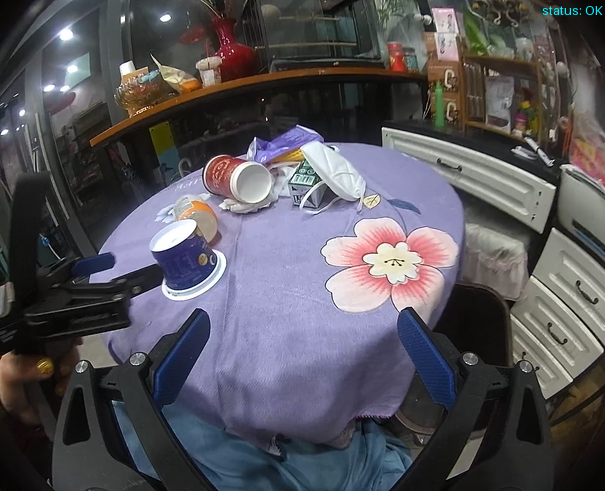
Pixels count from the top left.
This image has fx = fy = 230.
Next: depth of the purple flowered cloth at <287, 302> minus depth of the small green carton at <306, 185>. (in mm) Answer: That's about -114 millimeters.
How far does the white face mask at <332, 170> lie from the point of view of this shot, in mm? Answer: Roughly 324 millimeters.
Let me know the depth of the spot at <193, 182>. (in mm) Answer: It's roughly 612 millimeters from the lens.
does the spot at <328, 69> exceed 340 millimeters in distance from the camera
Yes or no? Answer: yes
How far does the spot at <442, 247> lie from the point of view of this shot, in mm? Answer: 234 millimeters or so.
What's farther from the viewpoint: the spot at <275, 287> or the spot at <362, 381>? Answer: The spot at <275, 287> sits farther back.
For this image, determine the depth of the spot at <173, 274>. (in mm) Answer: 222 millimeters or so.
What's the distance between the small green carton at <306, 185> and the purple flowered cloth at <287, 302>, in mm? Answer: They're about 179 millimeters apart.
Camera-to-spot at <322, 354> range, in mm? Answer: Roughly 161 millimeters from the viewpoint.
